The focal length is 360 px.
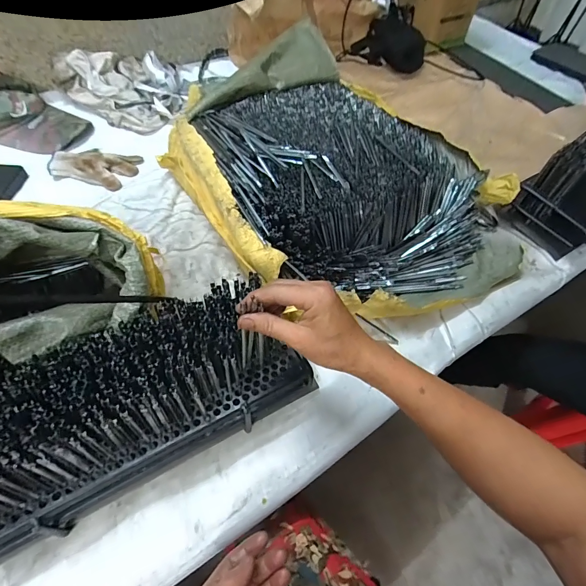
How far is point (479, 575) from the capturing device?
0.874 metres

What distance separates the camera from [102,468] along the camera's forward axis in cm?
35.9

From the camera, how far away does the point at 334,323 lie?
311mm

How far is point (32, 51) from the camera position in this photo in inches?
33.76

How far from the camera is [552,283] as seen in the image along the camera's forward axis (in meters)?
0.651

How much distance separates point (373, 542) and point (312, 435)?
24.68 inches

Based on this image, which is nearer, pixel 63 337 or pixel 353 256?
pixel 63 337

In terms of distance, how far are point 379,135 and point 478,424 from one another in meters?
0.562

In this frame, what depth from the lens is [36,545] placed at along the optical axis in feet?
1.236

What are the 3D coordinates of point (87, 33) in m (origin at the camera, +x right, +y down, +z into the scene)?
(-0.519, -0.655, 0.897)

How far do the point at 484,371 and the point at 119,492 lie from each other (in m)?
0.780

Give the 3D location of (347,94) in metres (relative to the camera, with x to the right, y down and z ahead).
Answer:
(0.119, -0.431, 0.771)

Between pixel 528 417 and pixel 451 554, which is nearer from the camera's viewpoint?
pixel 451 554

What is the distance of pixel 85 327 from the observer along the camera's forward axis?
0.425 meters

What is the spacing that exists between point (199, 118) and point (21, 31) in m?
0.575

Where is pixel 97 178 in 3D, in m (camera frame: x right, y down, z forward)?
(-0.406, -0.238, 0.741)

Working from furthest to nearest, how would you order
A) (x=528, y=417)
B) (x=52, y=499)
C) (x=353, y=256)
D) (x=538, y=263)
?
1. (x=528, y=417)
2. (x=538, y=263)
3. (x=353, y=256)
4. (x=52, y=499)

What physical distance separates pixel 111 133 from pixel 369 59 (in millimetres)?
829

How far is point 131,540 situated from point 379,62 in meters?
1.325

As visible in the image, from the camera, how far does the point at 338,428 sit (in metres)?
0.481

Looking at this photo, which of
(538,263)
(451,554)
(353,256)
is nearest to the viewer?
(353,256)

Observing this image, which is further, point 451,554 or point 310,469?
point 451,554

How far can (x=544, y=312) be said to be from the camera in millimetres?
1217
